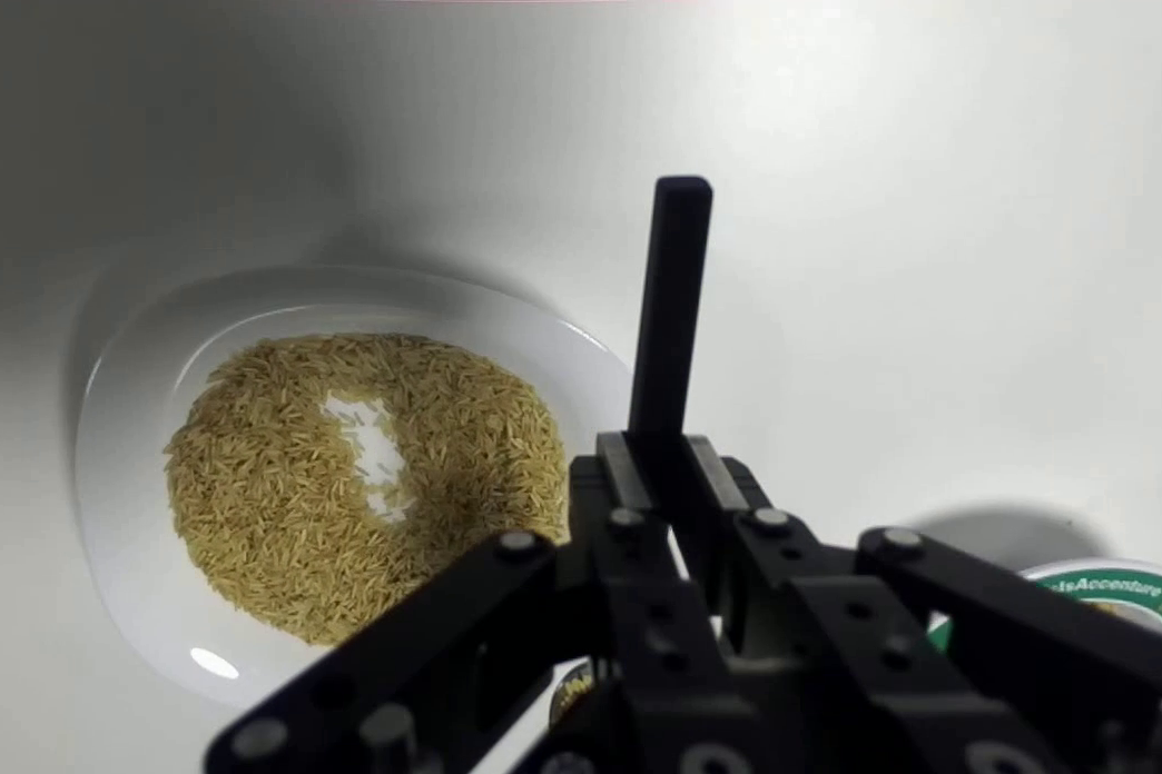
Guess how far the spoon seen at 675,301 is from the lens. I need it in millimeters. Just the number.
158
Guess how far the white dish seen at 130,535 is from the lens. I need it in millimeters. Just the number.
318
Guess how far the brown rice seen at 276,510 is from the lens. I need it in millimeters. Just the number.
325
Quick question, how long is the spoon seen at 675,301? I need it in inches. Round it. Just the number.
2
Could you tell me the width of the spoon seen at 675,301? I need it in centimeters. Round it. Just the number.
1
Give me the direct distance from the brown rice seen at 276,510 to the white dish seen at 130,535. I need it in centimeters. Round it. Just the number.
6
